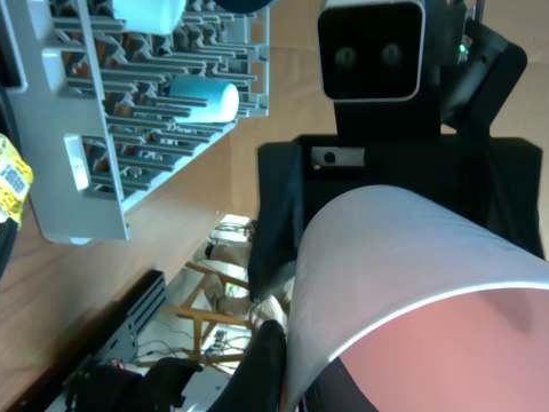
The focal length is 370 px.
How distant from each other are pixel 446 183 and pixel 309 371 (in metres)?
0.13

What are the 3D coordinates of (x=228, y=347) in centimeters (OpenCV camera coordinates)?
(-27.6, 84.8, 223.8)

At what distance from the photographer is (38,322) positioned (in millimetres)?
413

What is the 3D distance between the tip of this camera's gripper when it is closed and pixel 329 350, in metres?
0.04

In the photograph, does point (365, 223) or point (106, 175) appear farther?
point (106, 175)

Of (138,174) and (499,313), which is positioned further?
(138,174)

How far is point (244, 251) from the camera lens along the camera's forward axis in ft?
7.81

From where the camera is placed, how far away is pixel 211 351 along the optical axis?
2257 millimetres

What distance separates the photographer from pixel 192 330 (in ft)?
7.35

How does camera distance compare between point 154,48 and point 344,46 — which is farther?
point 154,48

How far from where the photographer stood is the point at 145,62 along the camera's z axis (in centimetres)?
49.2

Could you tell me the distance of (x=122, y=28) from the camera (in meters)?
0.35

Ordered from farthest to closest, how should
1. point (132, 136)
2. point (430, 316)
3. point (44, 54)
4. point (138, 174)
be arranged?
1. point (138, 174)
2. point (132, 136)
3. point (44, 54)
4. point (430, 316)

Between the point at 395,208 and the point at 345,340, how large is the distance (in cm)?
4.6

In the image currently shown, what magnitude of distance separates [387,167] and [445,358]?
0.09 m

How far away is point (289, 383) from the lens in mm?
71

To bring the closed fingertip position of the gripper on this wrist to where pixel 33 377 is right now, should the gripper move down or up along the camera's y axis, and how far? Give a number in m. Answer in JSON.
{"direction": "down", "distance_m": 0.156}

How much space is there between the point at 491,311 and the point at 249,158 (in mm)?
798

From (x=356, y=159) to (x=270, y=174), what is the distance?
0.157ft

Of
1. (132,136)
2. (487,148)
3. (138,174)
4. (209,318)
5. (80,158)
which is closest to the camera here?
(487,148)

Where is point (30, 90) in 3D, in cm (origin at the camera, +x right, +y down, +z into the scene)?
(-20.6, -9.7, 32.0)

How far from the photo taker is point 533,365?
0.09 metres

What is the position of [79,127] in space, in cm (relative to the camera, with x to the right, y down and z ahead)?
(-16.9, -6.8, 32.8)

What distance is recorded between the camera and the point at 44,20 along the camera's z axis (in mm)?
295

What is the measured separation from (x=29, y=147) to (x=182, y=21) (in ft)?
1.05

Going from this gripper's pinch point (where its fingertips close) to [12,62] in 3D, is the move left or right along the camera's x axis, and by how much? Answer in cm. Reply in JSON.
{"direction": "left", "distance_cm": 22.0}

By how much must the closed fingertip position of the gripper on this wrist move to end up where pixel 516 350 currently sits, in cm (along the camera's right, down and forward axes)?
(6.3, 0.6, 0.3)
